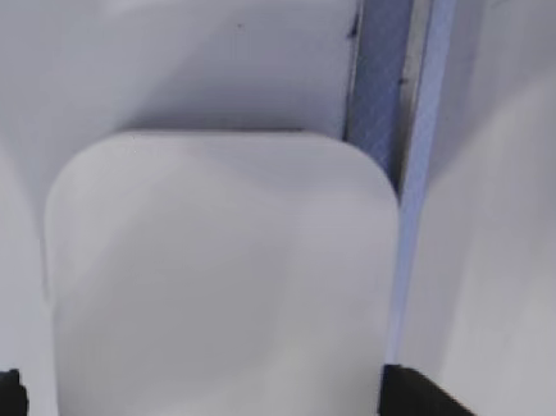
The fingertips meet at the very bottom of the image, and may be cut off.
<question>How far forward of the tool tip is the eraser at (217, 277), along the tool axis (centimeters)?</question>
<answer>0.7</answer>
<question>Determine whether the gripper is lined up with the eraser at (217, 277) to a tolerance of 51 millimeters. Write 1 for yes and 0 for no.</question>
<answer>1</answer>
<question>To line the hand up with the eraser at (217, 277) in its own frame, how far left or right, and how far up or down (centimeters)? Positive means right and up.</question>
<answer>(0.3, 2.5)</answer>
